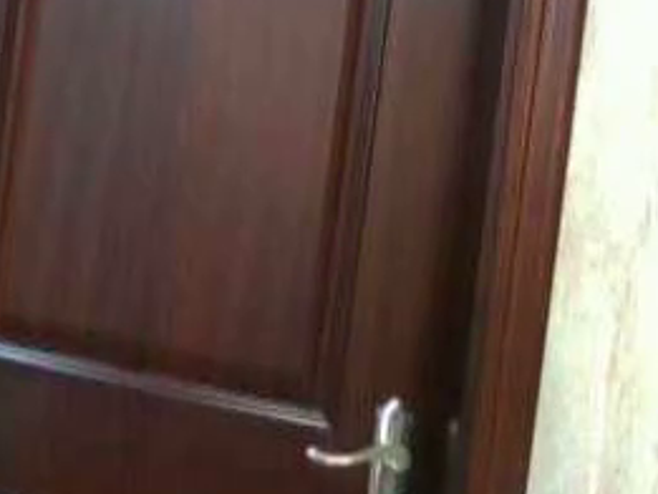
Is pixel [142, 364] nearer than 40 centimetres to the camera or not?
Answer:
No
distance pixel [182, 308] and pixel [225, 361]
Use cm. No need to be exact. Write numbers in words.
Answer:
Seven centimetres
I'd like the distance from the camera to pixel [384, 281]. Use cm. No need to be exact. Write numbers in words.
Answer:
Ninety-nine centimetres
How far off is pixel [182, 308] from whoever took this picture? Use cm. No need to be exact. Write numbers in words.
Answer:
Ninety-four centimetres
In this picture, how far from the camera is pixel [329, 104]? Use cm. No need to be exact. Write numbers in words.
Answer:
One hundred centimetres
